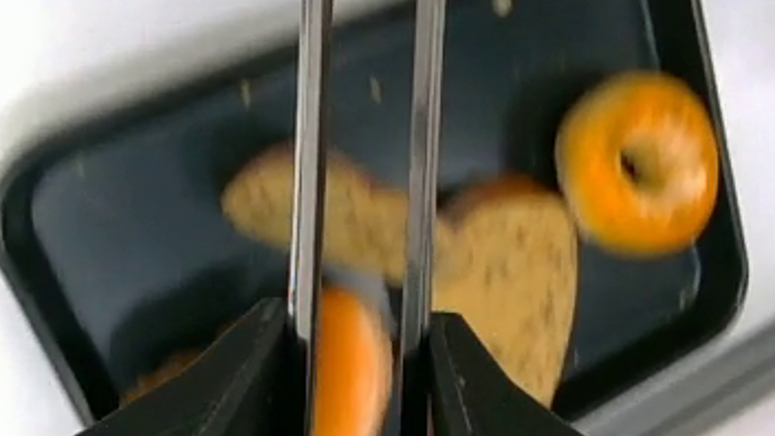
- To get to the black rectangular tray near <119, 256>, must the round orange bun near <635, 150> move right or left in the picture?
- Left.
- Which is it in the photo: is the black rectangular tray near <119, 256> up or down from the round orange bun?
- Down.
